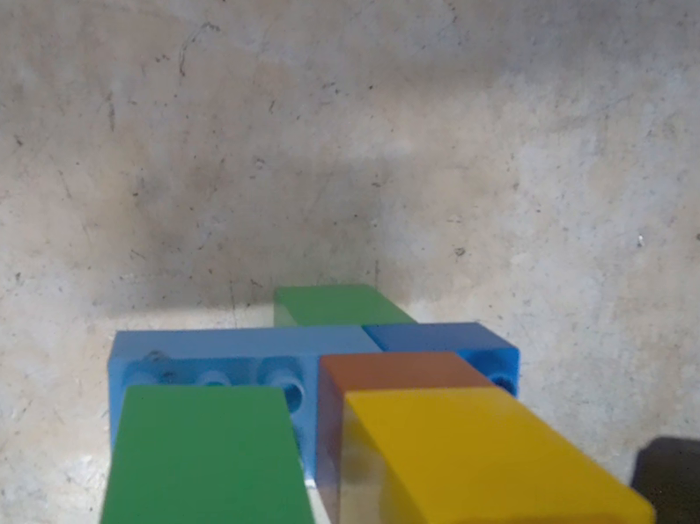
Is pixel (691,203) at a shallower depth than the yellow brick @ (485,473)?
No
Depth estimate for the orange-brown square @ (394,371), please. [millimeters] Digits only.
125
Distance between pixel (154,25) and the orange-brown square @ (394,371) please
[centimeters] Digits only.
11.3
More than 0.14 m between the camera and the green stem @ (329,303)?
Yes
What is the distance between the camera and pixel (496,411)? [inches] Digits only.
4.5
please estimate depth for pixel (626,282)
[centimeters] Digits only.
22.8
